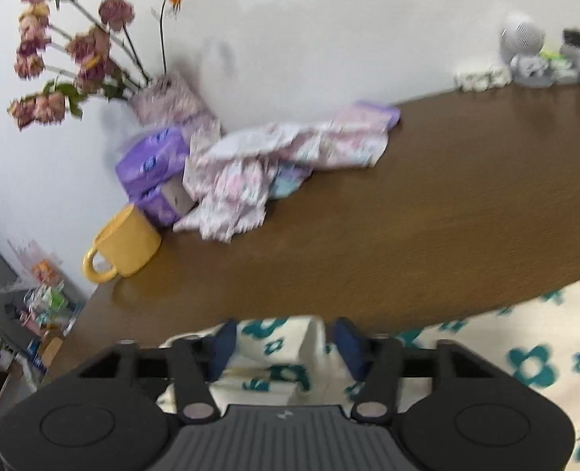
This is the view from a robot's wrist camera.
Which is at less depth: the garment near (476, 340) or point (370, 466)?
Point (370, 466)

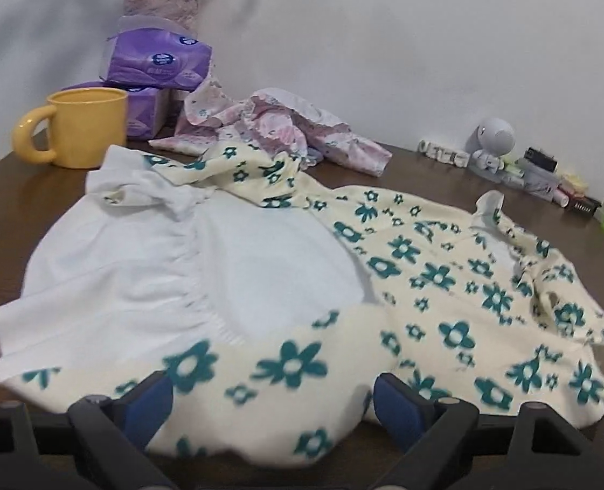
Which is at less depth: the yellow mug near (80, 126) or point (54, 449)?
Point (54, 449)

